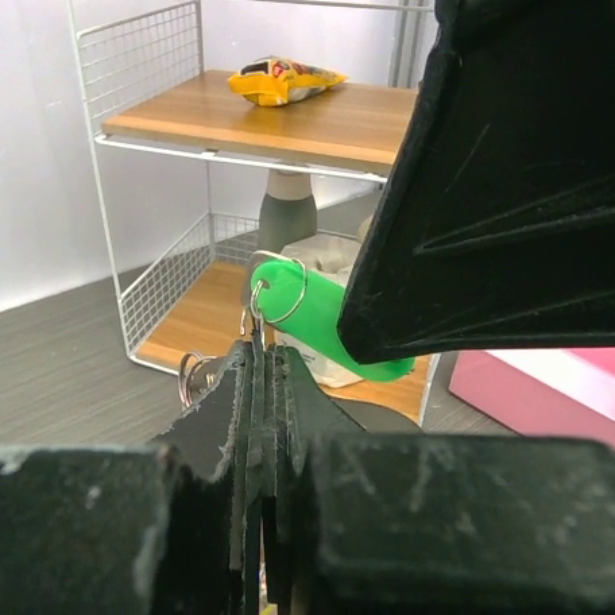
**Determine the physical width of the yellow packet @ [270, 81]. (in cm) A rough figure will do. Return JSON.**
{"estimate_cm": 4}

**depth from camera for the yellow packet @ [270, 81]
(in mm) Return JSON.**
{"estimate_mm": 426}

